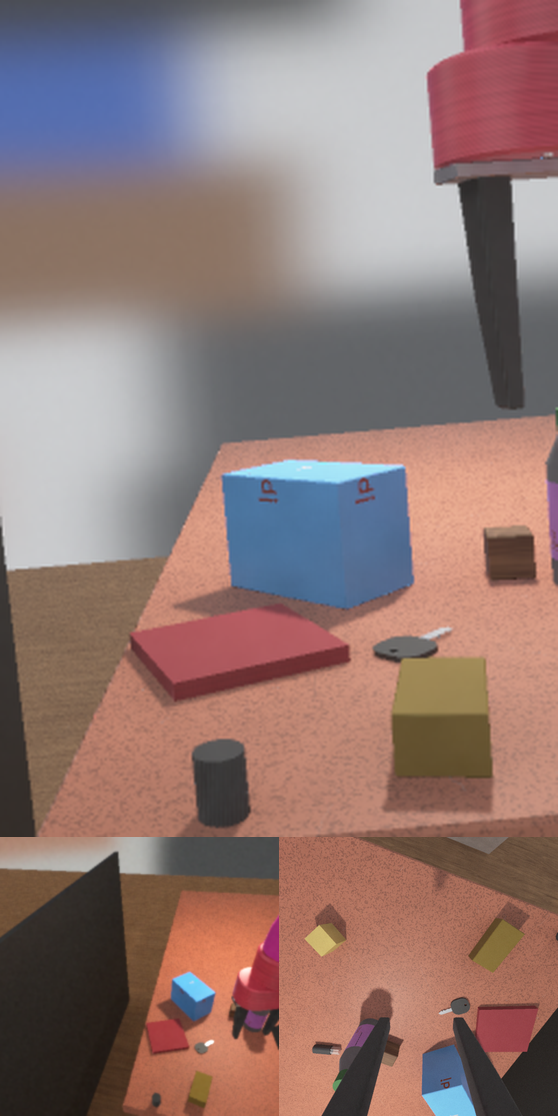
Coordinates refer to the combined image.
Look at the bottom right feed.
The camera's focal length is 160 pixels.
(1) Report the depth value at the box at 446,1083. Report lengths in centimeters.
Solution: Depth: 23.3 cm.
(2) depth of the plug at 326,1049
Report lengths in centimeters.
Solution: Maybe 29.1 cm.
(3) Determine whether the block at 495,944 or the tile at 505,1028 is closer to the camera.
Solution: Going with the block.
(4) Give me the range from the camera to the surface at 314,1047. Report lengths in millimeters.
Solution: The surface at 314,1047 sits about 292 mm away.
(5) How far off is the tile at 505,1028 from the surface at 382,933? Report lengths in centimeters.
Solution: I'd say 23.6 cm.
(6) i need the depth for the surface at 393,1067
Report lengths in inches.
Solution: It's 12.5 in away.
